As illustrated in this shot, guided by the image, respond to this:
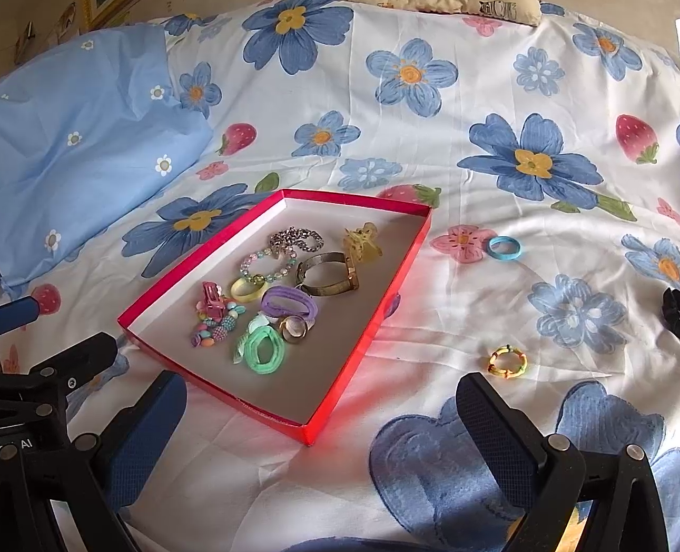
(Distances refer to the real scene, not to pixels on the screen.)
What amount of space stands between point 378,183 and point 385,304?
328 mm

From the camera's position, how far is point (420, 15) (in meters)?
0.48

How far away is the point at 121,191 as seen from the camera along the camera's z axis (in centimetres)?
57.3

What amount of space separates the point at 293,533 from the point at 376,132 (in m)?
0.66

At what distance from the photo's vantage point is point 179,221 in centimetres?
49.6

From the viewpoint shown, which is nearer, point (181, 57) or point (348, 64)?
point (348, 64)

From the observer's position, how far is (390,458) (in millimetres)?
159

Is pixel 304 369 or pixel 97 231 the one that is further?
pixel 97 231

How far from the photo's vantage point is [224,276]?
33.6 centimetres

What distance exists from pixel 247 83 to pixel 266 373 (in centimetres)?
71.4

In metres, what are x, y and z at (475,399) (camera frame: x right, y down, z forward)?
(0.045, 0.040, 0.094)

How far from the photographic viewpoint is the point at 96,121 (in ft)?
2.01

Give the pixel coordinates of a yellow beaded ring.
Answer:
(507,362)

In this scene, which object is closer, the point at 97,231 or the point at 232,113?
the point at 97,231

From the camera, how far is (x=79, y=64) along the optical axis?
20.69 inches

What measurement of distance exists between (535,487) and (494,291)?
25.5 cm

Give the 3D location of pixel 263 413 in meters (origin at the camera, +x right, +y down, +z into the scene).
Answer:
(-0.044, 0.080, 0.174)

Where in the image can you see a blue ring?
[504,249]

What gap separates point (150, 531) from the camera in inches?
4.90
